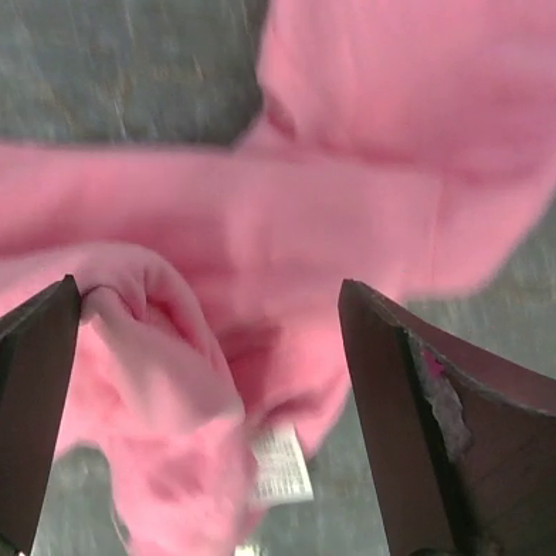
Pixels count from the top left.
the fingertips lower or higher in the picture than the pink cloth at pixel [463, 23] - Lower.
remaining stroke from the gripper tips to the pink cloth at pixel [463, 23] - 11.6 cm.
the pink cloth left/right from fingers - 9.9 cm right.
